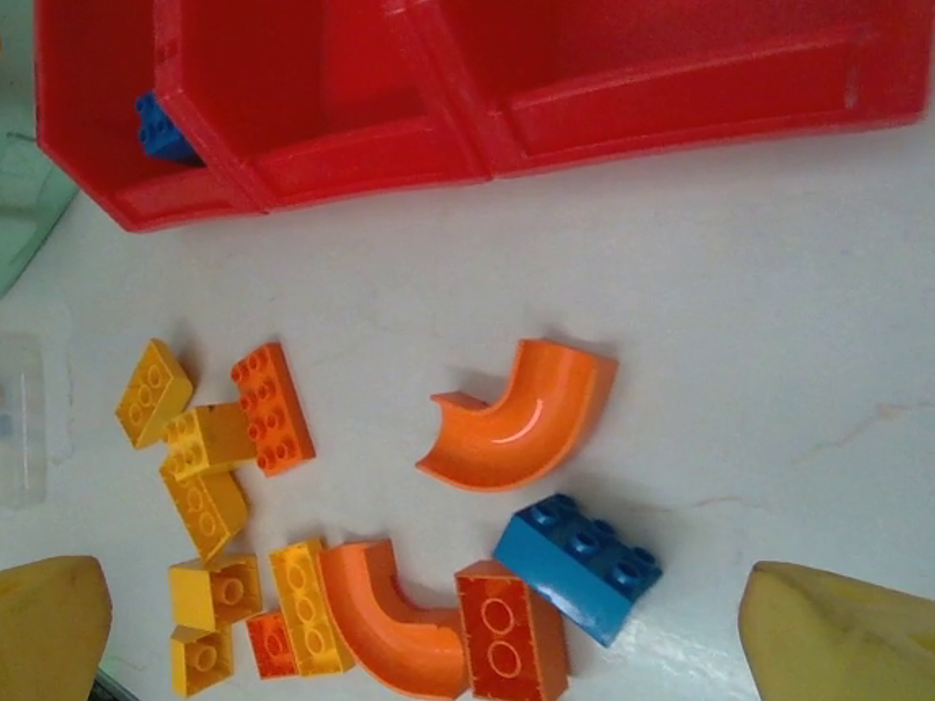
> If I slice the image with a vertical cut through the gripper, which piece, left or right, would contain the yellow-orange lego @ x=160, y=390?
Left
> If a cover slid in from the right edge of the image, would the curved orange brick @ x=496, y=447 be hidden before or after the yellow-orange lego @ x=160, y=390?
Before
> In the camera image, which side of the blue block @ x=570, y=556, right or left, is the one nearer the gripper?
Left
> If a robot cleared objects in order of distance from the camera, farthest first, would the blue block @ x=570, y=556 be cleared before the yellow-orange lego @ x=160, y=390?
No
